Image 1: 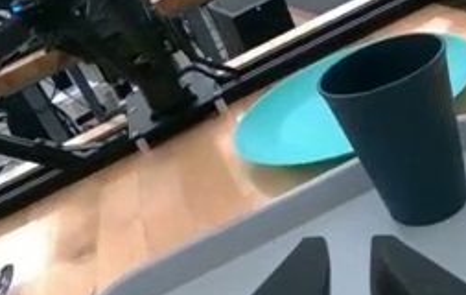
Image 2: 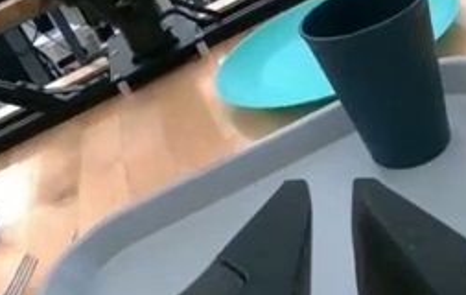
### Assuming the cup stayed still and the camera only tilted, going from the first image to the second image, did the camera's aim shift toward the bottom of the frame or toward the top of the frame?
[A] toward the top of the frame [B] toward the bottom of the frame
B

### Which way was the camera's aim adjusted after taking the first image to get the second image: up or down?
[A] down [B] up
A

